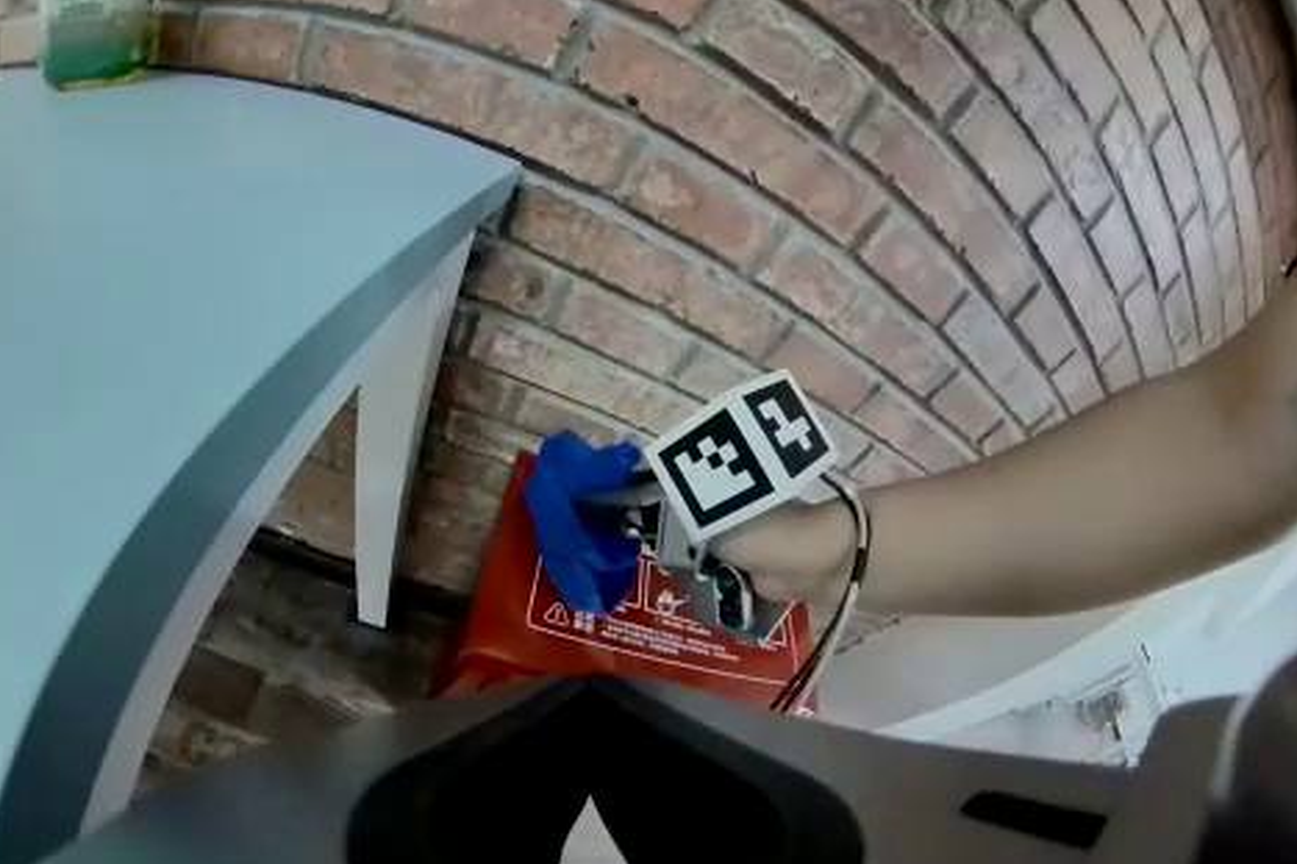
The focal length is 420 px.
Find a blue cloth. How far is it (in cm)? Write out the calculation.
Pixel: (579, 509)
Opposite edges: (583, 440), (583, 612)
Apparent size = 612 - 440 = 172 px
Physical size ≈ 14.7 cm
Distance from the camera = focal length × physical size / apparent size = 420 × 14.7 / 172 = 35.9 cm
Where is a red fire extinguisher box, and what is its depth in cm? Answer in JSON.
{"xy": [559, 615], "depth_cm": 31.3}
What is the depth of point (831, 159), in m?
0.232
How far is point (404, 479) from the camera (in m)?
0.388
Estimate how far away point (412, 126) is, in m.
0.219
